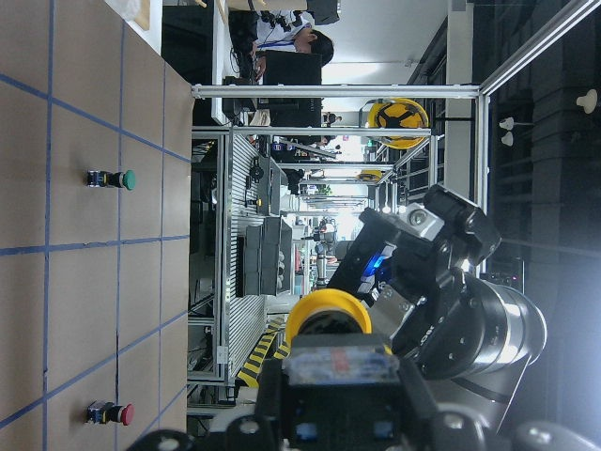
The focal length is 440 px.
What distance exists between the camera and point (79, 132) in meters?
0.773

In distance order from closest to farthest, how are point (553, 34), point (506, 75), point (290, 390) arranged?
point (290, 390), point (553, 34), point (506, 75)

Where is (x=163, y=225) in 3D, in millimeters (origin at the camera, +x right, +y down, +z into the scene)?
(-381, 3, 1160)

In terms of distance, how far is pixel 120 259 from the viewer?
92.5 centimetres

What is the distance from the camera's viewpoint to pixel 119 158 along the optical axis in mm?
920

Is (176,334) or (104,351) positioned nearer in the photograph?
(104,351)

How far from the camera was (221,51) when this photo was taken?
2209 millimetres

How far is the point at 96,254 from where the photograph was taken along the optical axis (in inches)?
32.70

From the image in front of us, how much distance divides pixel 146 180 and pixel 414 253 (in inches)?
36.50

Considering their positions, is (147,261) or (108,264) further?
(147,261)

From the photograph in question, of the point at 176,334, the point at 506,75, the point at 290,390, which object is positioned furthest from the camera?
the point at 176,334

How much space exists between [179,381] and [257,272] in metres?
0.917

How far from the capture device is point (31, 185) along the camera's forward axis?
65.0 cm

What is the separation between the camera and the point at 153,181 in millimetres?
1097

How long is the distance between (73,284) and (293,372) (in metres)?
0.735

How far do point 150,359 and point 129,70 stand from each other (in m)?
0.677

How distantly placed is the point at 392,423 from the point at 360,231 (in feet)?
0.697

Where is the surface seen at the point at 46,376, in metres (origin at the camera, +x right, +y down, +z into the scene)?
(-0.407, 0.236, 0.681)

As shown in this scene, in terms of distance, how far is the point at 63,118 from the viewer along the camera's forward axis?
0.725 metres

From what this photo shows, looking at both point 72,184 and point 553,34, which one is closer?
point 72,184

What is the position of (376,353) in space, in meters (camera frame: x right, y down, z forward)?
(0.023, 0.044, 0.151)

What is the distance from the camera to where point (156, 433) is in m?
0.108

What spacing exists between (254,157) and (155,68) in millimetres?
1336
